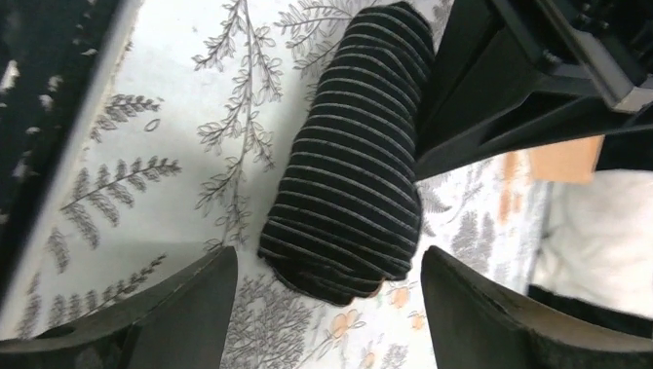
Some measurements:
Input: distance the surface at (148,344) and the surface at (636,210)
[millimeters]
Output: About 491 mm.
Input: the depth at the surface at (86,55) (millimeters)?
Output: The camera is 110 mm from the surface at (86,55).
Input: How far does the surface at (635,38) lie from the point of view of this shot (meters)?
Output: It's about 0.095 m away.
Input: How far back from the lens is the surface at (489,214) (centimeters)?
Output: I'd say 35.8 cm.
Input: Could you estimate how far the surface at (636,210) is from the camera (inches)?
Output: 16.7 in.
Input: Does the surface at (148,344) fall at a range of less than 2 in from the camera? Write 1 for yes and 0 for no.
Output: 0
